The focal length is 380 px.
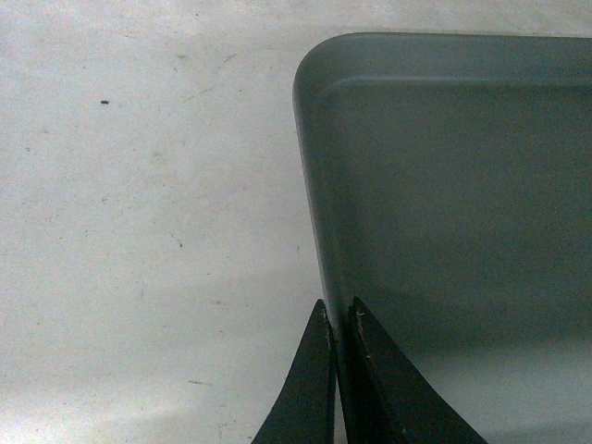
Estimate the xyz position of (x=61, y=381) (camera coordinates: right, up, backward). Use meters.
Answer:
(-0.063, -0.041, -0.098)

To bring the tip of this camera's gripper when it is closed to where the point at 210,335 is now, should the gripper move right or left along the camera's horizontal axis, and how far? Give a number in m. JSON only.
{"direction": "left", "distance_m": 0.034}

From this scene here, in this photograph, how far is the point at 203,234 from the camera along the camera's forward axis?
122 millimetres

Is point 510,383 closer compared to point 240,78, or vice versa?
point 510,383

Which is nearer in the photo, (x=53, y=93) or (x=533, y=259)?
(x=533, y=259)

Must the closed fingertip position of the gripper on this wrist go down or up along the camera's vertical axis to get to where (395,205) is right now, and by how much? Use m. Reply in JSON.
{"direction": "up", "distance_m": 0.030}

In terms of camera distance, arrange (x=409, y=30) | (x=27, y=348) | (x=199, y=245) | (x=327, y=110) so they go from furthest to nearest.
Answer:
(x=409, y=30) → (x=327, y=110) → (x=199, y=245) → (x=27, y=348)

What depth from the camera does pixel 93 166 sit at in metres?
0.131

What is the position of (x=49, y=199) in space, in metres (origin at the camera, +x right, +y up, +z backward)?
(-0.083, 0.009, -0.122)

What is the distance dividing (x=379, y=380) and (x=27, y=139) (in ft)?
0.465

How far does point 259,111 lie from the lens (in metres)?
0.151

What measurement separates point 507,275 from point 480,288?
0.036 ft

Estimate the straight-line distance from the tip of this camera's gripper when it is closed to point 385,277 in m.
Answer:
0.022

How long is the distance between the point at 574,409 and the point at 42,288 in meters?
0.156

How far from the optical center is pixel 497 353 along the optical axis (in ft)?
0.337

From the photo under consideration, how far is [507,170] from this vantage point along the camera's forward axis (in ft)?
0.454

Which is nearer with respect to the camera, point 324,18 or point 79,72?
point 79,72

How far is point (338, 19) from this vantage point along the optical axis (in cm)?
18.8

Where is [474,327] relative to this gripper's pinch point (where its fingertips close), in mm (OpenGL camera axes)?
(41, -6, -5)

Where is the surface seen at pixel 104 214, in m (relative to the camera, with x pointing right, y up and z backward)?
(-0.064, 0.005, -0.122)

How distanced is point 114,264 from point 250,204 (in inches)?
1.84

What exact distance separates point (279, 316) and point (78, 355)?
0.179 ft

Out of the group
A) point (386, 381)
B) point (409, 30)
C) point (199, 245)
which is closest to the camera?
point (386, 381)

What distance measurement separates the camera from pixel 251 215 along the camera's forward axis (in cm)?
12.7

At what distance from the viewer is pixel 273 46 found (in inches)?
6.73

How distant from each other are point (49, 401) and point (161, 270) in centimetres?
4.3

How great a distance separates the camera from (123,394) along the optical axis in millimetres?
99
